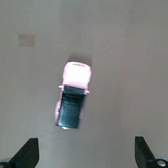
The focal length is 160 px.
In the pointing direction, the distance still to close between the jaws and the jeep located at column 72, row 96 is 5.5 in.
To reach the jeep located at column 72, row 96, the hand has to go left.
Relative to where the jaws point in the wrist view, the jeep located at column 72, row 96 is 0.7 in up.
